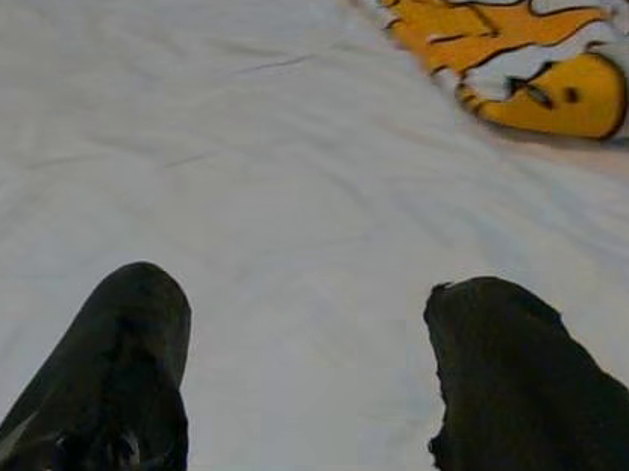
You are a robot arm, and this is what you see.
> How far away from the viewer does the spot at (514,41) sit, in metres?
0.54m
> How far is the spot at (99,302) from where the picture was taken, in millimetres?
83mm
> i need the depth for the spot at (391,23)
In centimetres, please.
61cm
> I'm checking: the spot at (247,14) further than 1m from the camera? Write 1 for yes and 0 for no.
0
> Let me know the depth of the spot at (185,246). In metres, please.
0.38m
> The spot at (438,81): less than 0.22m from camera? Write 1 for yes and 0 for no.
0
